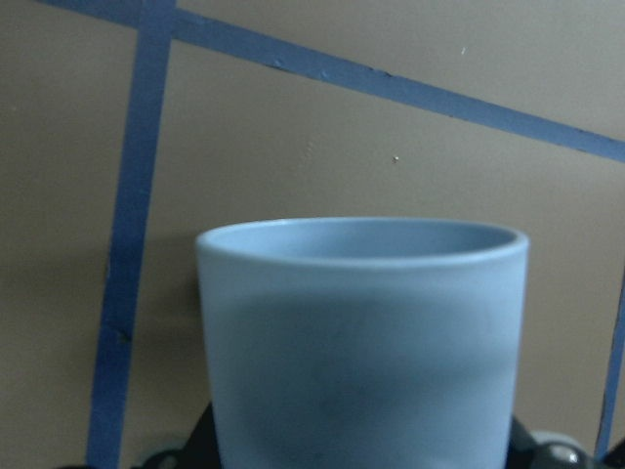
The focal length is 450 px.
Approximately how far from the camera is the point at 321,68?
154mm

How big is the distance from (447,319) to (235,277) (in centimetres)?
6.2

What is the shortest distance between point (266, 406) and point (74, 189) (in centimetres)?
8.3

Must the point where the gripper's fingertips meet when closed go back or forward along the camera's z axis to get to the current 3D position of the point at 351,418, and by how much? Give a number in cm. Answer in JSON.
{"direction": "back", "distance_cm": 4.8}

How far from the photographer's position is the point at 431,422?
12.0 centimetres

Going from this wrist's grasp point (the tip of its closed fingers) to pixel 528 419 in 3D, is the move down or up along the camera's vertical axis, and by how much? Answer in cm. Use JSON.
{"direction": "down", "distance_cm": 2.5}

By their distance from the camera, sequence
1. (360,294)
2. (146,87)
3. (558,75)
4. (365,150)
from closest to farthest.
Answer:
(360,294)
(146,87)
(365,150)
(558,75)

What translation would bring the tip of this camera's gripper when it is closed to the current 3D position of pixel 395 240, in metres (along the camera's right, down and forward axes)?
(0.018, -0.057, 0.007)

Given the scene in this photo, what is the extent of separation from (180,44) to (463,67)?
0.341ft

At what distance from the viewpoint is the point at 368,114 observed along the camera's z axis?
16.1cm

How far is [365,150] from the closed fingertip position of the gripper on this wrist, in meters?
0.089

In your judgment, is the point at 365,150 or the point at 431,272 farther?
the point at 365,150

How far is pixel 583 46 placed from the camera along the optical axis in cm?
19.3

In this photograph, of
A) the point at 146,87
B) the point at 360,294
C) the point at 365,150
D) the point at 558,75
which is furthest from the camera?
the point at 558,75

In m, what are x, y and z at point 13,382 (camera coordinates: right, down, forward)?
(-0.088, 0.044, 0.129)

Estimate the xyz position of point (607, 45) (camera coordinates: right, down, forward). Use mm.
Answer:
(128, -82, 198)

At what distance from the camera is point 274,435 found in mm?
114

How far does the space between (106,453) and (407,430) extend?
0.311 feet

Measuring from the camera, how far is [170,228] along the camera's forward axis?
141 mm

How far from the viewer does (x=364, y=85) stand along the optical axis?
0.525ft

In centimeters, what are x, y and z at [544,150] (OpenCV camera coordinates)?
(9.6, -3.4, 19.1)

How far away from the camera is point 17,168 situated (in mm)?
126

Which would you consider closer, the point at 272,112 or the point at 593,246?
the point at 272,112

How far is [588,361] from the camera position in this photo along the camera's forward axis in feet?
0.702

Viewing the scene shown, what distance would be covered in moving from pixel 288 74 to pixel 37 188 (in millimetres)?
84

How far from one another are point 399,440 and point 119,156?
11.2 centimetres

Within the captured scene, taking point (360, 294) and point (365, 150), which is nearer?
point (360, 294)
